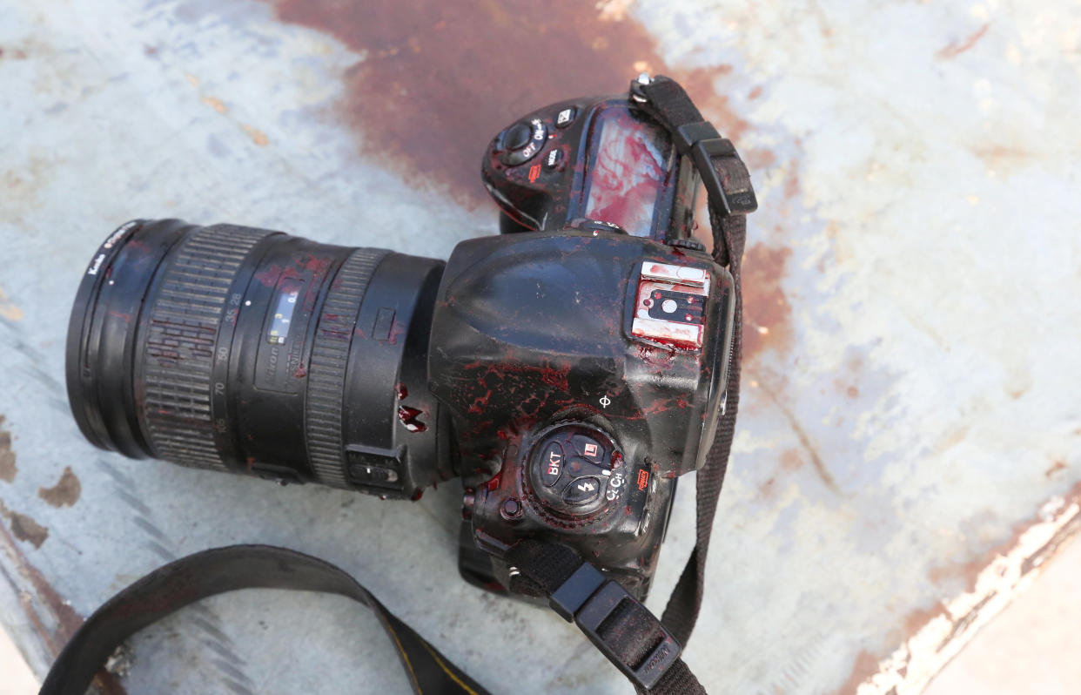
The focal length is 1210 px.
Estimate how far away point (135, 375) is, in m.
0.375
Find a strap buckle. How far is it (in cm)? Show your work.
Location: (718, 166)
Edges: (688, 124), (750, 212)
Size in the image = sqrt((750 - 688)**2 + (212 - 124)**2) = 108 px
Physical size ~ 3.4 cm
Depth = focal length * physical size / size in the image = 1210 * 3.4 / 108 = 38.1 cm
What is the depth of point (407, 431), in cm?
37.3
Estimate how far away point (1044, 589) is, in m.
0.460
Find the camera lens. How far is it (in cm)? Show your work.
Location: (258, 355)
Edges: (74, 317), (437, 401)
Size in the image = sqrt((437 - 74)**2 + (401 - 317)**2) = 373 px
Physical size ~ 11.6 cm
Depth = focal length * physical size / size in the image = 1210 * 11.6 / 373 = 37.6 cm
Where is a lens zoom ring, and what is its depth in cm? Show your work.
Location: (191, 343)
Edges: (169, 460), (210, 228)
Size in the image = sqrt((210 - 169)**2 + (460 - 228)**2) = 236 px
Physical size ~ 7.3 cm
Depth = focal length * physical size / size in the image = 1210 * 7.3 / 236 = 37.4 cm
